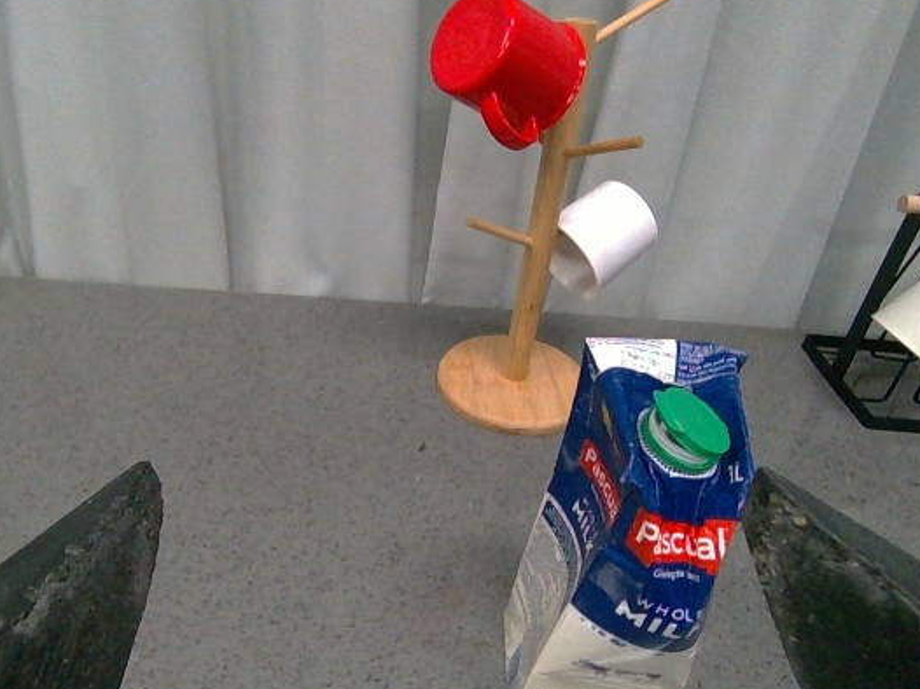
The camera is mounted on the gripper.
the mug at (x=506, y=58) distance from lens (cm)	39.2
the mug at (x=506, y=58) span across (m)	0.094
